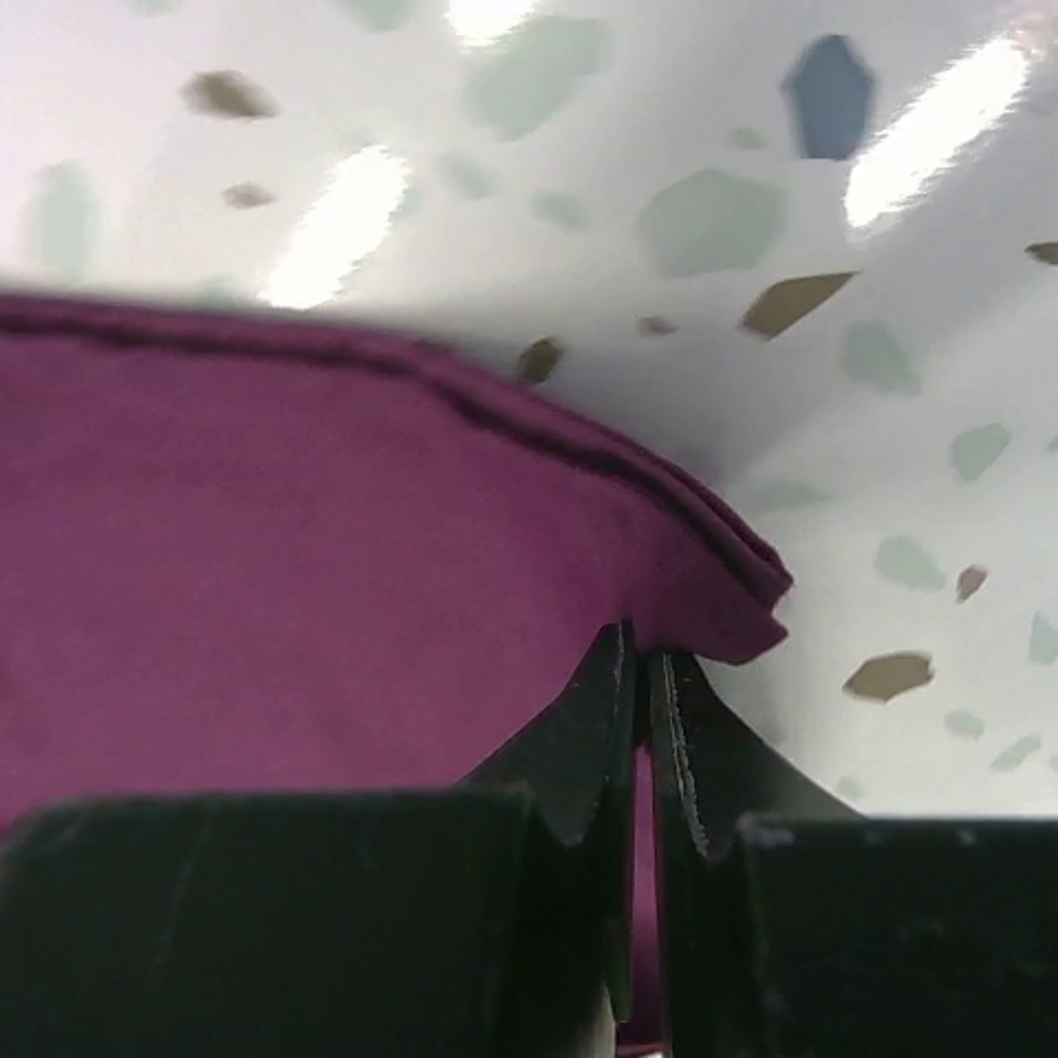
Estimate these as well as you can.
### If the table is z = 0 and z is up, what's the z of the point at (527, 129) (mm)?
It's 0mm up.

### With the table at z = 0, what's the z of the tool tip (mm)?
I'd estimate 28mm.

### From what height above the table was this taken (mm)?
The camera is at 133mm.

